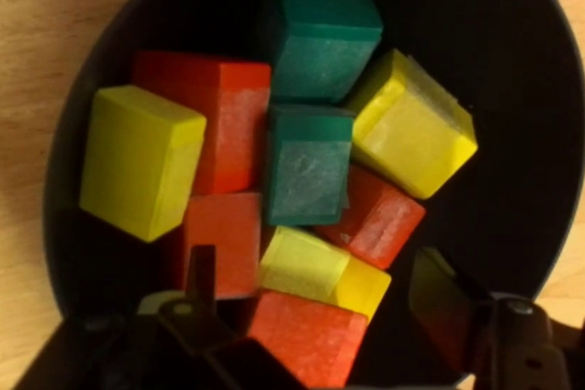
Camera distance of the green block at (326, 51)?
Around 165 millimetres.
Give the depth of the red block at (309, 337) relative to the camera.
Around 187 millimetres.
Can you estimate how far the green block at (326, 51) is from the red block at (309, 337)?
Around 98 millimetres.
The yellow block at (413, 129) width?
Around 45 millimetres.
